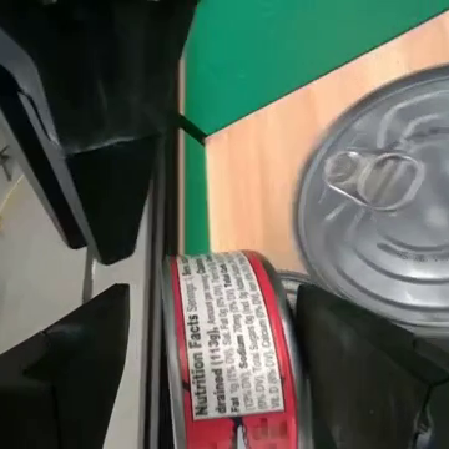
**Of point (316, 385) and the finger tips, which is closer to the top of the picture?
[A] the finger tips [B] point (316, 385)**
A

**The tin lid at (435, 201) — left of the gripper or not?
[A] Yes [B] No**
B

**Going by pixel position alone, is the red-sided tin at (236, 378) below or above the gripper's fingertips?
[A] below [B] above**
A

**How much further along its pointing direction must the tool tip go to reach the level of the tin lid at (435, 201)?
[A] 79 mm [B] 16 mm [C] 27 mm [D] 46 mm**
B

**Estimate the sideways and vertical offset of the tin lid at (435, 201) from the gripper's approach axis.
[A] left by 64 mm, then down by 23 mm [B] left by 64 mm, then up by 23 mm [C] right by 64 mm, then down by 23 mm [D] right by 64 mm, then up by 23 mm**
D

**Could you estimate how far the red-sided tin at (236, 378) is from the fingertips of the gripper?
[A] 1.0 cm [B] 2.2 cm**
B

